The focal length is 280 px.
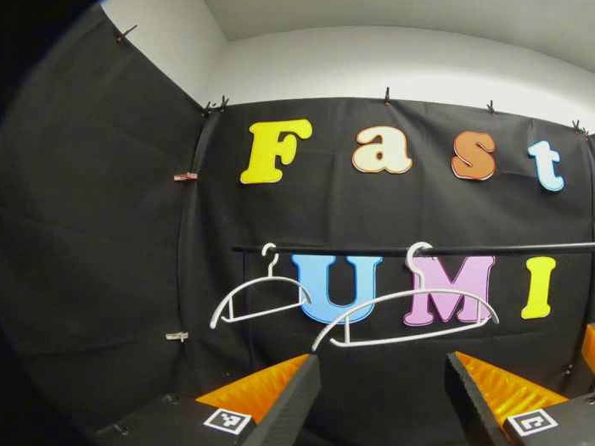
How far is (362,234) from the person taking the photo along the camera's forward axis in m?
0.994

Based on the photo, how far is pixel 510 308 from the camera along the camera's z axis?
29.97 inches

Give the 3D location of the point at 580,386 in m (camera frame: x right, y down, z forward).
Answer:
(1.215, 0.904, 0.489)

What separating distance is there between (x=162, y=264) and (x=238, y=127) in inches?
29.77

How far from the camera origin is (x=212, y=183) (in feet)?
3.880

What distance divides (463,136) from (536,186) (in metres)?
0.410

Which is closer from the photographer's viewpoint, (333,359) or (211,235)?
(333,359)

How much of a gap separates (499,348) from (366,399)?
0.597 meters

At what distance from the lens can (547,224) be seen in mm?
768

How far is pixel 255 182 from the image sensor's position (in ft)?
3.705

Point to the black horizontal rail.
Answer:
(520, 248)

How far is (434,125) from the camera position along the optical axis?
1.000m

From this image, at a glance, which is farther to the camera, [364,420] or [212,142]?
[212,142]

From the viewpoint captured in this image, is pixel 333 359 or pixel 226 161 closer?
pixel 333 359

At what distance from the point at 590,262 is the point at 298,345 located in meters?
1.370

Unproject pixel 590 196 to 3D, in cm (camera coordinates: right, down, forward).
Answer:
(130.4, -17.7, 68.8)

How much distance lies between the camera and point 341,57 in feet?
4.210

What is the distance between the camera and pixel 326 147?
1.087 meters
